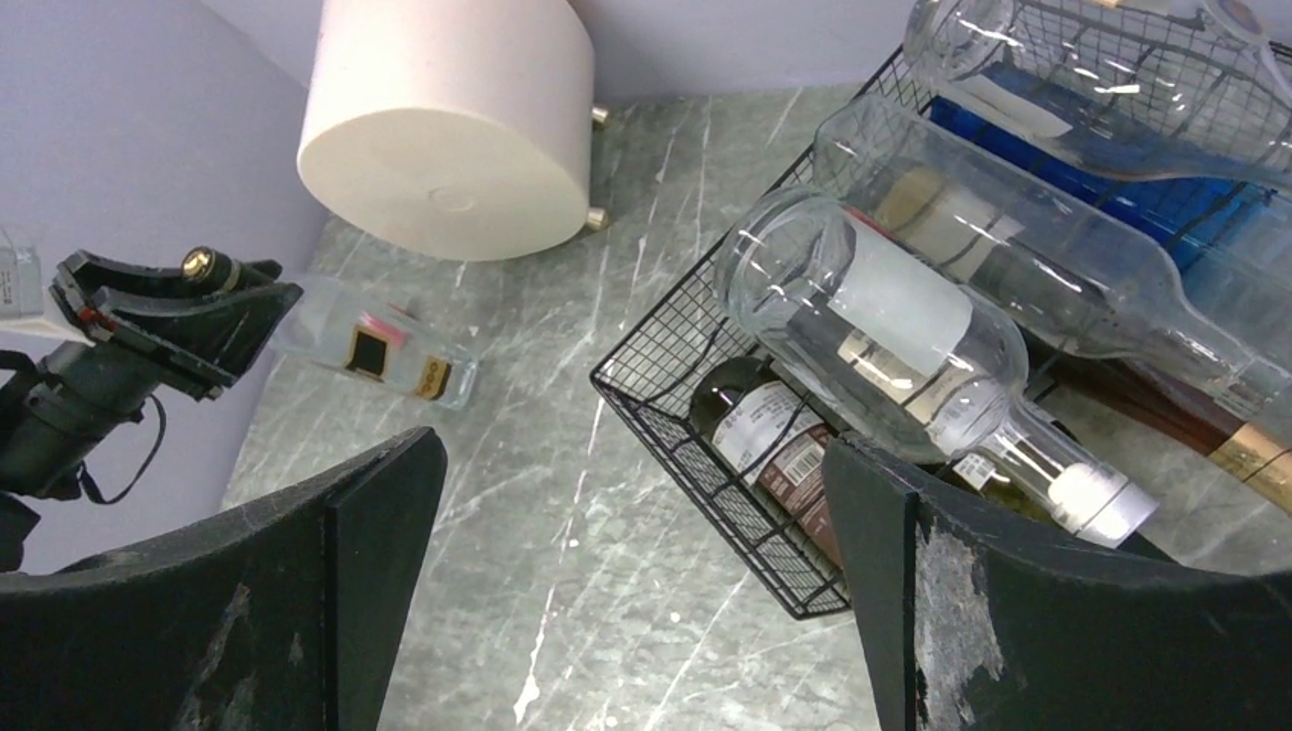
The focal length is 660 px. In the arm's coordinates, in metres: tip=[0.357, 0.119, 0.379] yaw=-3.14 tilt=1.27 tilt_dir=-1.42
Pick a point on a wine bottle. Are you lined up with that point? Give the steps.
Wine bottle: at (904, 349)
Spot straight below the gripper: (876, 561)
Offset right in the image ~ 0.048 m
Offset up in the image ~ 0.086 m
Image right, in the arm's axes = (cos(yaw), sin(yaw)) = (cos(-3.14), sin(-3.14)) = (-1.000, -0.002)
Image up, in the arm's axes = (-sin(yaw), cos(yaw)) = (0.002, -1.000)
Move = offset right * image right + offset up * image up = 0.048 * (-1.000, -0.002) + 0.086 * (0.002, -1.000) = (-0.048, -0.086) m
Target = tip + move = (0.357, 0.119) + (-0.048, -0.086) = (0.309, 0.033) m
Distance to move = sqrt((-0.048)**2 + (-0.086)**2) = 0.098 m
Lined up (within 0.02 m)? 0.098 >= 0.02, so no
